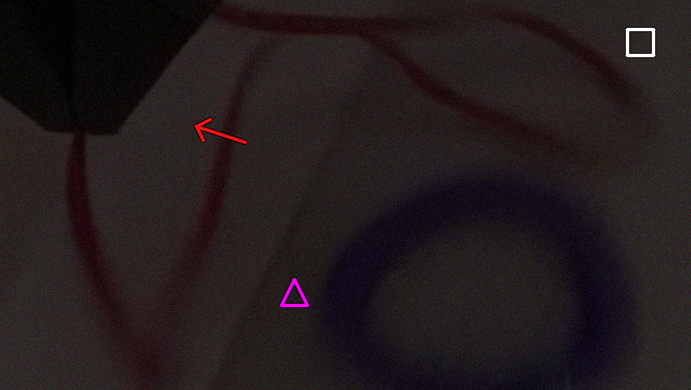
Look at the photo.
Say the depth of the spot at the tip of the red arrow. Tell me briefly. Estimated at 7in.
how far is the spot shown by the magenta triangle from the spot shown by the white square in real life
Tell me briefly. I get 3in.
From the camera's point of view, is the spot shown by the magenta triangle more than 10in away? No.
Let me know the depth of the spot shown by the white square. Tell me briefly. 7in from the camera.
